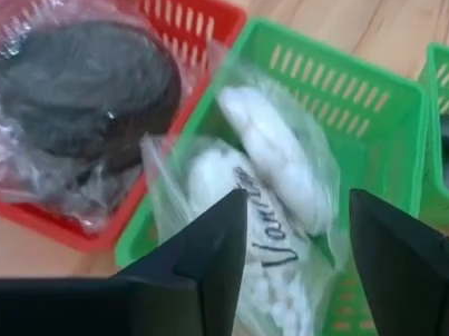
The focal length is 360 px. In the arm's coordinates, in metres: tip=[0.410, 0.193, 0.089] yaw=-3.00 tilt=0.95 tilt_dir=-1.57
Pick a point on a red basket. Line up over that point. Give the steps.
Red basket: at (191, 3)
Where the gripper would land: (281, 236)
Offset right in the image ≈ -0.051 m
Offset up in the image ≈ 0.144 m
Image right, in the arm's axes = (cos(yaw), sin(yaw)) = (cos(-3.00), sin(-3.00)) = (-0.990, -0.141)
Image up, in the arm's axes = (-sin(yaw), cos(yaw)) = (0.141, -0.990)
Move = offset right × image right + offset up × image up = -0.051 × (-0.990, -0.141) + 0.144 × (0.141, -0.990) = (0.071, -0.135) m
Goal = tip + move = (0.410, 0.193) + (0.071, -0.135) = (0.481, 0.058) m
Length of the move = √(0.071² + (-0.135)²) = 0.153 m
Already lined up (within 0.02 m)? 0.153 ≥ 0.02, so no
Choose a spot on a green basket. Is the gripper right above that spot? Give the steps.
Green basket: at (336, 58)
Where the gripper would land: (281, 236)
Offset right in the image ≈ 0.036 m
Offset up in the image ≈ 0.112 m
Image right, in the arm's axes = (cos(yaw), sin(yaw)) = (cos(-3.00), sin(-3.00)) = (-0.990, -0.141)
Image up, in the arm's axes = (-sin(yaw), cos(yaw)) = (0.141, -0.990)
Move = offset right × image right + offset up × image up = 0.036 × (-0.990, -0.141) + 0.112 × (0.141, -0.990) = (-0.020, -0.116) m
Goal = tip + move = (0.410, 0.193) + (-0.020, -0.116) = (0.390, 0.077) m
Length of the move = √((-0.020)² + (-0.116)²) = 0.118 m
Lined up (within 0.02 m)? 0.118 ≥ 0.02, so no
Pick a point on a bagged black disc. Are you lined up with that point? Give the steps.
Bagged black disc: at (80, 81)
Where the gripper would land: (281, 236)
Offset right in the image ≈ -0.095 m
Offset up in the image ≈ 0.073 m
Image right, in the arm's axes = (cos(yaw), sin(yaw)) = (cos(-3.00), sin(-3.00)) = (-0.990, -0.141)
Image up, in the arm's axes = (-sin(yaw), cos(yaw)) = (0.141, -0.990)
Move = offset right × image right + offset up × image up = -0.095 × (-0.990, -0.141) + 0.073 × (0.141, -0.990) = (0.104, -0.059) m
Goal = tip + move = (0.410, 0.193) + (0.104, -0.059) = (0.514, 0.134) m
Length of the move = √(0.104² + (-0.059)²) = 0.120 m
Lined up (within 0.02 m)? 0.120 ≥ 0.02, so no
